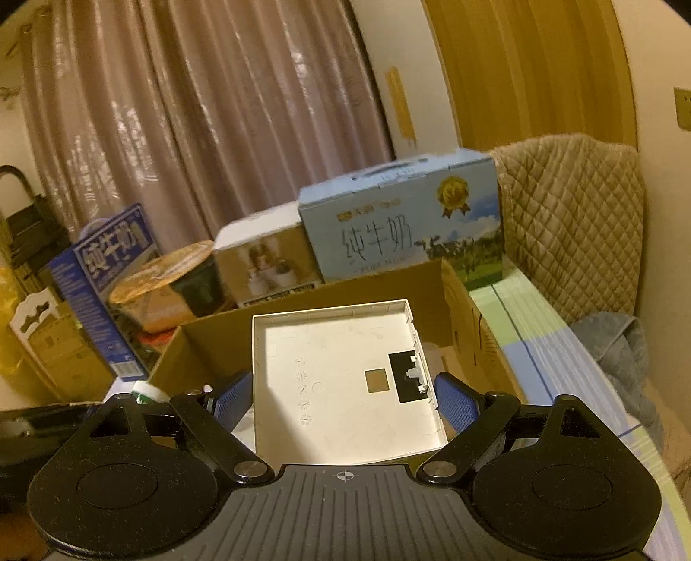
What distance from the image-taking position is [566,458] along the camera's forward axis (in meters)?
0.052

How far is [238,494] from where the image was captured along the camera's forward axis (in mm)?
49

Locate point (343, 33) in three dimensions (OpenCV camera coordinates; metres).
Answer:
(-0.007, -1.065, 0.969)

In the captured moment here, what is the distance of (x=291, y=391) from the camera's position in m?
0.138

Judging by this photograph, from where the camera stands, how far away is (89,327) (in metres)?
0.445

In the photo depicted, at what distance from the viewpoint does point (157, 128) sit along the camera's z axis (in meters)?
1.141

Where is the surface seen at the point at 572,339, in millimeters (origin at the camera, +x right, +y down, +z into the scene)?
(289, 51, 337)

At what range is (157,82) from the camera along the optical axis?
1005 mm

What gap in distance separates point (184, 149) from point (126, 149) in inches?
15.07

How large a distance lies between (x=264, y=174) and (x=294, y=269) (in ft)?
3.496

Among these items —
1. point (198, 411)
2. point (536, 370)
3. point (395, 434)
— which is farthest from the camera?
point (536, 370)

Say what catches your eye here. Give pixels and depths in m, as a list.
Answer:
- grey cloth (618, 345): 0.506 m
- flat white plastic cover (346, 380): 0.143 m

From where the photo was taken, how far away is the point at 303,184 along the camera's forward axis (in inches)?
51.80

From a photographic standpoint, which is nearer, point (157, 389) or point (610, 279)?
point (157, 389)

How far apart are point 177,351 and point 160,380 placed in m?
0.050

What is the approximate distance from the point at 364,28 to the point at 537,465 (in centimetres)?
130.4

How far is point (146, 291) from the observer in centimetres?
39.2

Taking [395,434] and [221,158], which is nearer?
[395,434]
